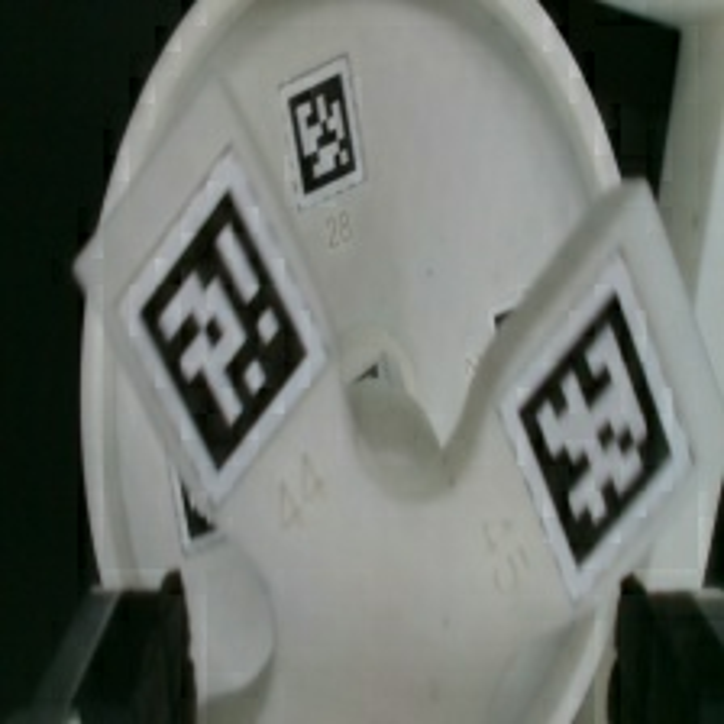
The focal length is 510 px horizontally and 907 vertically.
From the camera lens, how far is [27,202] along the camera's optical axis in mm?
188

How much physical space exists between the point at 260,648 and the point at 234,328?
5.73 inches

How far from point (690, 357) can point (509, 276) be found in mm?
113

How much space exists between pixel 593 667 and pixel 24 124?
243mm

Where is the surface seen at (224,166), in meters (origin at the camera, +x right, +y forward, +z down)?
(-0.022, 0.079, -0.017)

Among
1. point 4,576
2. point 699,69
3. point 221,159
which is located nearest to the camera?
point 221,159

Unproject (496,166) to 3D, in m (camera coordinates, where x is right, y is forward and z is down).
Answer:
(0.049, 0.193, -0.040)

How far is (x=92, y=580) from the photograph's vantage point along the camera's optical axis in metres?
0.20

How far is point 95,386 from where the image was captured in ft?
0.61

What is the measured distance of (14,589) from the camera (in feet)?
0.66

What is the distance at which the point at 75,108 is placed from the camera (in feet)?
0.61

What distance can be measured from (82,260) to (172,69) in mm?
109

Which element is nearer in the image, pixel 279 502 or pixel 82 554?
pixel 279 502

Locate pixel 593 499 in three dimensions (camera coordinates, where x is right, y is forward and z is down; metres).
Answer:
(0.039, 0.088, 0.014)

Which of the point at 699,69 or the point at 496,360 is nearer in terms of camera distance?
the point at 496,360

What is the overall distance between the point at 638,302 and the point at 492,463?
28 mm

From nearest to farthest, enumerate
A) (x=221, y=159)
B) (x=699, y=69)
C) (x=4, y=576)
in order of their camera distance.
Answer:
(x=221, y=159) → (x=699, y=69) → (x=4, y=576)

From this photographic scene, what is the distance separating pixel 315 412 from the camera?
8.4 cm

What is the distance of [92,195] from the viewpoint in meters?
0.19

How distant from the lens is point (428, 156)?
0.19m

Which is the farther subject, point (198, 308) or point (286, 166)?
point (286, 166)

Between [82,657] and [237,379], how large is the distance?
0.03 m

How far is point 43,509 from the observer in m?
0.20
